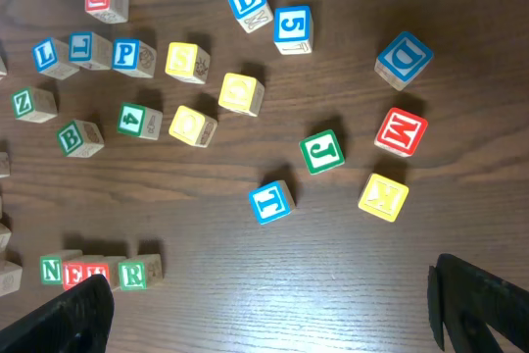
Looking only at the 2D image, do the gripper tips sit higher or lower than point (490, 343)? higher
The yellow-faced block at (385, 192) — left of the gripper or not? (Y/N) N
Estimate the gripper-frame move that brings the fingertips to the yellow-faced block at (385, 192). right 4 in, down 2 in, forward 6 in
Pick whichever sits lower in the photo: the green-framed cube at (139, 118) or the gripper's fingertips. the gripper's fingertips
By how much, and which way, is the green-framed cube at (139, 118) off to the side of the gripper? left 5 in
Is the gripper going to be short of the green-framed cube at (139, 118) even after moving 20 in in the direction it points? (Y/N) N
